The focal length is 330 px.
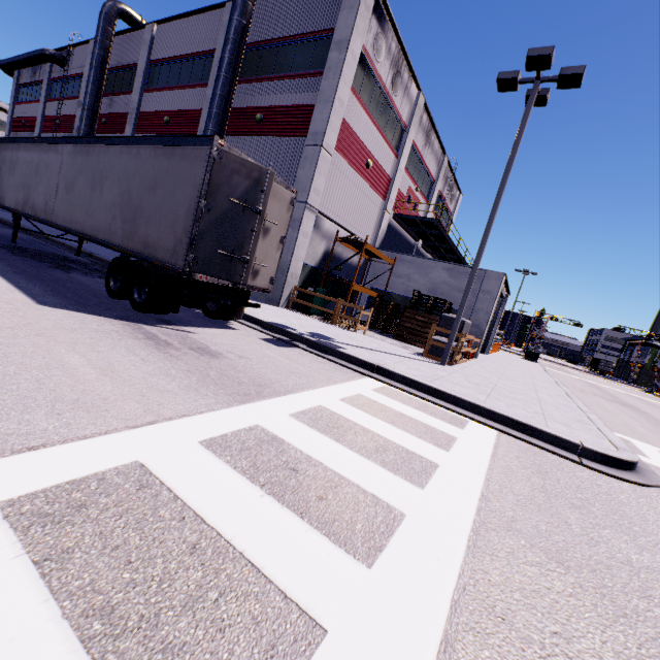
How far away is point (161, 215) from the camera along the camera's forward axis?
7.38 meters

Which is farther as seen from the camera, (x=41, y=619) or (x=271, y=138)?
(x=271, y=138)

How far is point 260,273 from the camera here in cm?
856

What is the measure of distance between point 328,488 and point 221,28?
24382 mm

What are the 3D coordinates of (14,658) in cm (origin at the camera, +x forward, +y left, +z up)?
(131, 125, -131)

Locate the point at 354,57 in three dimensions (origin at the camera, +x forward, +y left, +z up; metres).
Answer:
(14.63, -1.07, 12.09)

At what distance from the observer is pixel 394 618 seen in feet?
6.39

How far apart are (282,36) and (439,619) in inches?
859

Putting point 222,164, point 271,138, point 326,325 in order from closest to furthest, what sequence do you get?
point 222,164 < point 326,325 < point 271,138

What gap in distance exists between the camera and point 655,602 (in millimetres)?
2752

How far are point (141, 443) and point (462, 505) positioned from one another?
3155 millimetres

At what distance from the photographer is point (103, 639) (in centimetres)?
145

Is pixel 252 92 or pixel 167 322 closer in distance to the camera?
pixel 167 322

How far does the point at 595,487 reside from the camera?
16.3 ft

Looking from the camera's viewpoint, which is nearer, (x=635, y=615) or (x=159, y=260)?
(x=635, y=615)

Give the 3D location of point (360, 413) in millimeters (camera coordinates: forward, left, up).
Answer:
(5254, -484, -1322)

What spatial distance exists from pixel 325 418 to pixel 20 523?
3.25 meters

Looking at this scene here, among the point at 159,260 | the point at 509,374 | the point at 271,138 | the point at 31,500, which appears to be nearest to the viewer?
the point at 31,500

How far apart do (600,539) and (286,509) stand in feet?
11.3

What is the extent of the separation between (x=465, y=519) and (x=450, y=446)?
1.85 meters

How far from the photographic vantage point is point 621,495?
4.95 m

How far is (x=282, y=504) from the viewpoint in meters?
2.63

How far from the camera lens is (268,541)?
2.23 m
